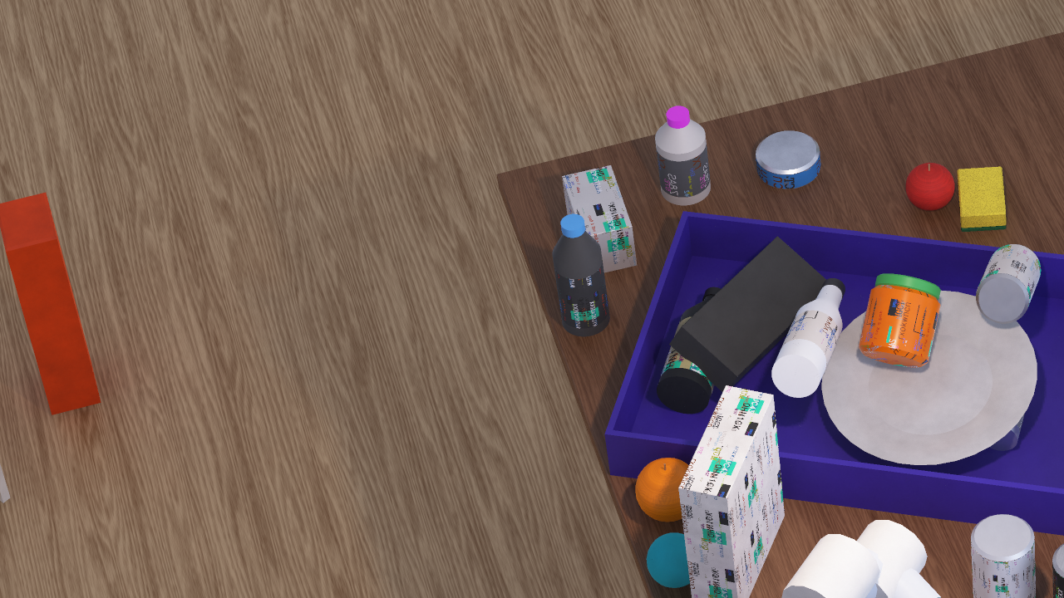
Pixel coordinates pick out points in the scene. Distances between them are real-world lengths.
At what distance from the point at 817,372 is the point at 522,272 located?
152.3 centimetres

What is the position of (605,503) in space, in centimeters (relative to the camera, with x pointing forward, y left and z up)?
(589.2, -11.0, -30.7)

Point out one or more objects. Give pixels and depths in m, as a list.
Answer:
- sponge (982, 199): 5.127 m
- can (1003, 558): 4.589 m

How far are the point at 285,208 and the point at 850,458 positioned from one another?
178.2 cm

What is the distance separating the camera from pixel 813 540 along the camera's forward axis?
4.784 metres

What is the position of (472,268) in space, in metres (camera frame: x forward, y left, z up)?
(6.279, 0.095, 0.048)

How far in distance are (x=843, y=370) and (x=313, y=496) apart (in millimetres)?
1296

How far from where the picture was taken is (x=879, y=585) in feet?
14.299

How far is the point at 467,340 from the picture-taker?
616.5 centimetres

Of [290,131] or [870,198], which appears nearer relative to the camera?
[870,198]

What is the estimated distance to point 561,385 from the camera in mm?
6075

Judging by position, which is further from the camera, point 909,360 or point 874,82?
point 874,82

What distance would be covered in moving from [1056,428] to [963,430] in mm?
124

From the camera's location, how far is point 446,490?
5.946 meters

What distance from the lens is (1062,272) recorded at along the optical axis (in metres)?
4.988

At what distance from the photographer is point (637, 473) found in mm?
4879

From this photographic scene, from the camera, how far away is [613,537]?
5.842 metres

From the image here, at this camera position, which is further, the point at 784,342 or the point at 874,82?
the point at 874,82
